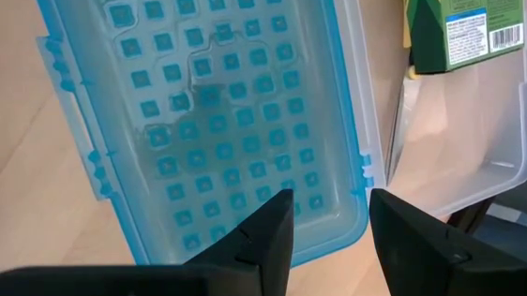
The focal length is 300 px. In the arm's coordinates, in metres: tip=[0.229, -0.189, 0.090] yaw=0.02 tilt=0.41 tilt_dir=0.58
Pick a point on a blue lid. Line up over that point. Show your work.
Blue lid: pixel (196, 65)
Spot straight below the gripper: (265, 162)
Offset right in the picture ≈ -0.041 m
Offset up in the picture ≈ 0.062 m
Picture right, in the arm's axes = (cos(yaw), sin(yaw)) = (cos(0.02), sin(0.02)) = (1.000, 0.020)
Picture up, in the arm's axes = (-sin(yaw), cos(yaw)) = (-0.020, 1.000)
Move = offset right · picture right + offset up · picture up = -0.041 · (1.000, 0.020) + 0.062 · (-0.020, 1.000) = (-0.042, 0.061) m
New position = tip + move = (0.229, -0.189) + (-0.042, 0.061) = (0.187, -0.128) m
Distance to move = √((-0.042)² + 0.061²) = 0.074 m
Lined up before moving (within 0.02 m)? 0.074 ≥ 0.02, so no
